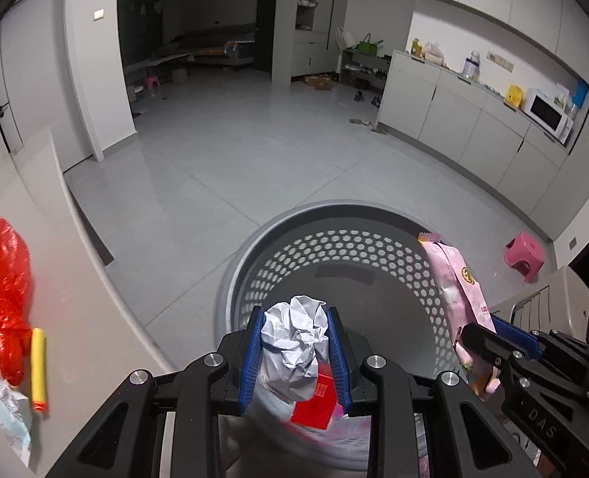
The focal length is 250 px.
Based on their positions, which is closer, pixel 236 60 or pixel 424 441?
pixel 424 441

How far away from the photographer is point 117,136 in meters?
1.689

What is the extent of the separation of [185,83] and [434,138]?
357.0 cm

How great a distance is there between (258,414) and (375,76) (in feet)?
12.689

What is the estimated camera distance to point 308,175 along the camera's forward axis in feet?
5.089

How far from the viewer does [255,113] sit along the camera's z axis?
2.204m

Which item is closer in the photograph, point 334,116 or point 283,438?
point 283,438

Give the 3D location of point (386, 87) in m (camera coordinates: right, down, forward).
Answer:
(0.820, -1.374, 1.833)

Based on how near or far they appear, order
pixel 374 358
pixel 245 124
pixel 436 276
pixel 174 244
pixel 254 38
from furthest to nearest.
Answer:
pixel 254 38, pixel 245 124, pixel 174 244, pixel 436 276, pixel 374 358

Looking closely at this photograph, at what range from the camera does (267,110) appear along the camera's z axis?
2.255 m

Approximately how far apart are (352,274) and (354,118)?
2408 millimetres

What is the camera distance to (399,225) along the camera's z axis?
0.275 m

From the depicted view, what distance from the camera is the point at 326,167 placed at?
162.7 centimetres

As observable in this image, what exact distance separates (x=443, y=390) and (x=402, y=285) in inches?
11.01

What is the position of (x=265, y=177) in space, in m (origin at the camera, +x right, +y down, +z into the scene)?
(-0.176, -0.381, 1.502)

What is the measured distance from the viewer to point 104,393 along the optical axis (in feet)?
0.352

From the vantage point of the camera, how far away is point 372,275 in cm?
33.9

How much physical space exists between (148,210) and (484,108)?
2504 mm

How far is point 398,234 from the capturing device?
11.09 inches

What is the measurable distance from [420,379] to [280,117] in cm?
240.9

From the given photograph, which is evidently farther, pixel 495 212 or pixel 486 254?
pixel 495 212

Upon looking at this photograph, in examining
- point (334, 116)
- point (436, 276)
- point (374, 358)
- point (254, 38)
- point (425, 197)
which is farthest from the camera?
point (254, 38)

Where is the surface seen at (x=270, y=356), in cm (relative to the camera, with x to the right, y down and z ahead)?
(-1.0, 5.1, 10.0)
